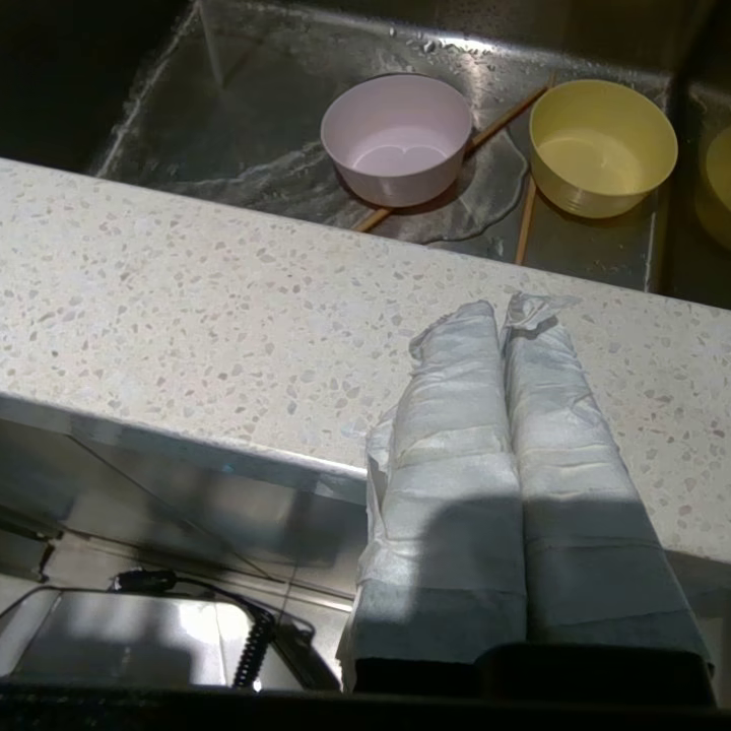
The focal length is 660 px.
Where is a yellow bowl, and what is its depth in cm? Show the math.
Pixel: (602, 145)
Opposite edges: (530, 149), (678, 149)
Size in the image = 678 - 530 = 148 px
True size: about 11.9 cm
Depth = focal length * true size / size in the image = 660 * 11.9 / 148 = 53.1 cm
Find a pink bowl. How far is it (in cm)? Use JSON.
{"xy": [396, 138], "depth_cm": 55.5}
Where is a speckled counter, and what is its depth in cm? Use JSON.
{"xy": [86, 294], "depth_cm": 24.6}
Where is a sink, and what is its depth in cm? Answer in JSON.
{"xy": [237, 132], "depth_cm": 56.5}
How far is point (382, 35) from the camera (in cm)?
62.0
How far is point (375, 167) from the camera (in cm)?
54.5
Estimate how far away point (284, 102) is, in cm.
58.2
